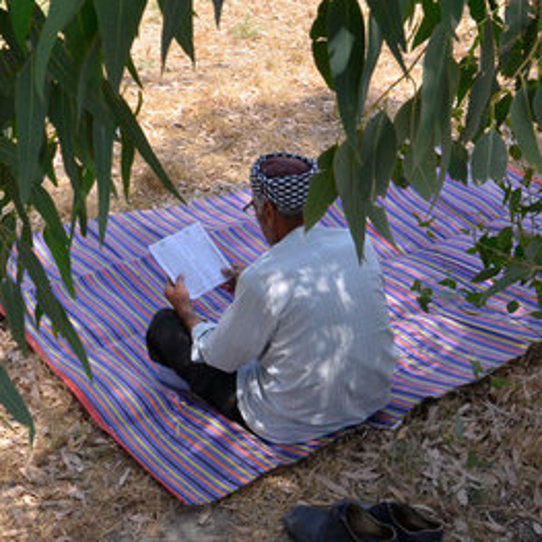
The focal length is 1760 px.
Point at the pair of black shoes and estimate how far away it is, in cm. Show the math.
Pixel: (365, 532)
Edge pixels: (283, 524), (439, 540)
Apparent size = sqrt((439 - 283)^2 + (540 - 524)^2) = 157 px
True size: about 41.4 cm
Depth = focal length * true size / apparent size = 1760 * 41.4 / 157 = 464.1 cm
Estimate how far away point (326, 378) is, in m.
4.96
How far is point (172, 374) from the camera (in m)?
5.38
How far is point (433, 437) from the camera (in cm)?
510.6
